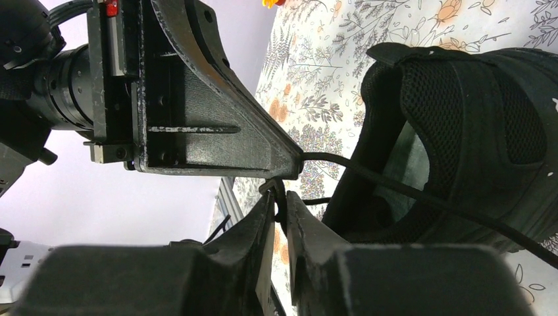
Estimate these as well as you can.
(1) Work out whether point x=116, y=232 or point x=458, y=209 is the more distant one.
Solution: point x=116, y=232
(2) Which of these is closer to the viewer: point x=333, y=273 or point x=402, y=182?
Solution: point x=333, y=273
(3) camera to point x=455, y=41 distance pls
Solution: about 8.3 in
